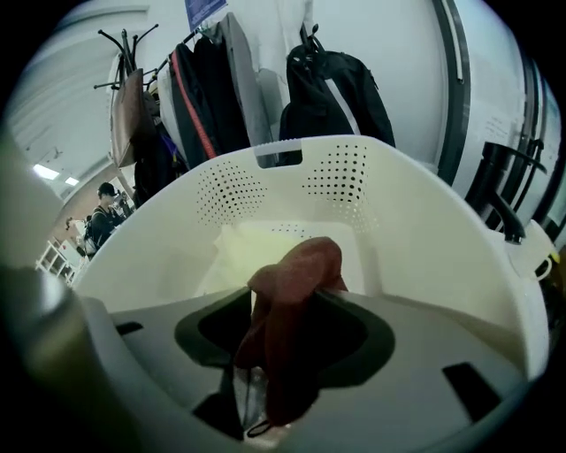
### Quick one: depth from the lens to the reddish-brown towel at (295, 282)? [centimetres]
8.6cm

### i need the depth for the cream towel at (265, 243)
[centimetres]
22.4cm

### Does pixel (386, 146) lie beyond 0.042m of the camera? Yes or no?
Yes

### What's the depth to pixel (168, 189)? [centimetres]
13.8cm

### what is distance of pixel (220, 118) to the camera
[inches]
13.3in

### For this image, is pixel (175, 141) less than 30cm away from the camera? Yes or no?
No

